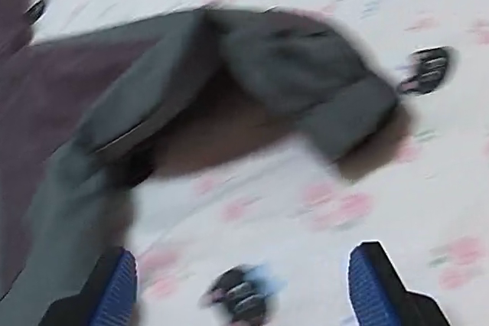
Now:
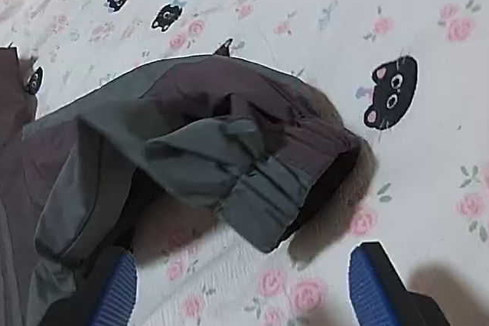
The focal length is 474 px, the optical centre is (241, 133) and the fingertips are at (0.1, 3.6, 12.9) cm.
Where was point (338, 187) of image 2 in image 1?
[384, 128]
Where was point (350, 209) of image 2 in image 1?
[395, 143]
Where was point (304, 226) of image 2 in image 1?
[353, 152]
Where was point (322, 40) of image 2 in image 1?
[367, 24]
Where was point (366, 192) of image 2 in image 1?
[410, 134]
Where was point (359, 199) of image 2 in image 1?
[403, 137]
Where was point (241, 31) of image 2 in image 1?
[285, 3]
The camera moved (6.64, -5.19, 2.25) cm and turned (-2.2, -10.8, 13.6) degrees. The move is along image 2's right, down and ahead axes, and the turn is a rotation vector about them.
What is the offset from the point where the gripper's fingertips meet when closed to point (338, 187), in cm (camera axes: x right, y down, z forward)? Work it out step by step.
Same point in image 1: (384, 128)
Lens distortion: small
With the camera's turn undone = (384, 128) rotated by (2.2, 10.8, -13.6) degrees = (480, 61)
Shift in x = 480 − 338 = 142 px
Pixels from centre = 480 − 241 = 239 px
Depth = (focal length × move right − pixels from centre × move ahead) ÷ shift = (474 × 6.64 − 239 × 2.25) ÷ 142 = (3147.36 − 537.75) ÷ 142 = 2609.61 ÷ 142 = 18.4 cm
Right of the camera = (x − centre x) × depth ÷ focal length = (338 − 241) × 18.4 ÷ 474 = 3.8 cm
Down from the camera = (y − centre y) × depth ÷ focal length = (187 − 133) × 18.4 ÷ 474 = 2.1 cm
Offset = (right, down, depth) − fingertips = (3.8, 2.1, 18.4) − (0.1, 3.6, 12.9) = (3.7, -1.5, 5.5) cm
Between the fingers? no
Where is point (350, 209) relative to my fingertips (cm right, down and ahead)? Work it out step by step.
Same point in image 1: (395, 143)
Lens distortion: small
With the camera's turn undone = (395, 143) rotated by (2.2, 10.8, -13.6) degrees = (497, 74)
Shift in x = 497 − 350 = 147 px
Pixels from centre = 497 − 241 = 256 px
Depth = (focal length × move right − pixels from centre × move ahead) ÷ shift = (474 × 6.64 − 256 × 2.25) ÷ 147 = (3147.36 − 576) ÷ 147 = 2571.36 ÷ 147 = 17.5 cm
Right of the camera = (x − centre x) × depth ÷ focal length = (350 − 241) × 17.5 ÷ 474 = 4.0 cm
Down from the camera = (y − centre y) × depth ÷ focal length = (209 − 133) × 17.5 ÷ 474 = 2.8 cm
Offset = (right, down, depth) − fingertips = (4.0, 2.8, 17.5) − (0.1, 3.6, 12.9) = (3.9, -0.8, 4.6) cm
Between the fingers? no
